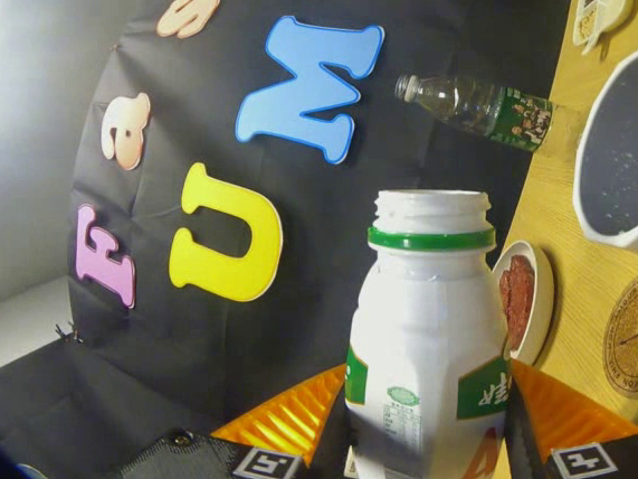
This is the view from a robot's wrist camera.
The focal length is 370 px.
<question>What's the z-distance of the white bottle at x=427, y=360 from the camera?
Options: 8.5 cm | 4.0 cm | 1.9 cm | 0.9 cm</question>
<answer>8.5 cm</answer>
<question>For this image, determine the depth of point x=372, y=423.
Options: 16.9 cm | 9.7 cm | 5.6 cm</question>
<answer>9.7 cm</answer>
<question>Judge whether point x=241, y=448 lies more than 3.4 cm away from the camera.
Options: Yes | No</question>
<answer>Yes</answer>
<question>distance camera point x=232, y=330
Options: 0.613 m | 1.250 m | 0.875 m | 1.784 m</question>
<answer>0.875 m</answer>
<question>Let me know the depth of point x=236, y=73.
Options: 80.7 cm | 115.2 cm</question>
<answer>80.7 cm</answer>
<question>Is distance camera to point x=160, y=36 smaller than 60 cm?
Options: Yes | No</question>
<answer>No</answer>
